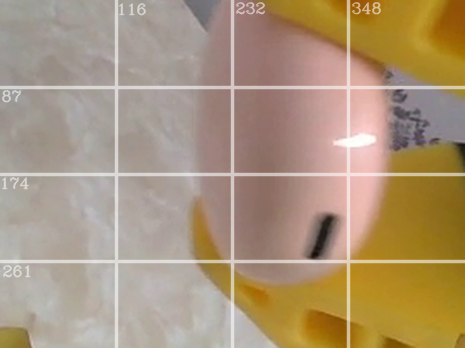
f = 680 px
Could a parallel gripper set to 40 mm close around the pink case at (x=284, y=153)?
Yes.

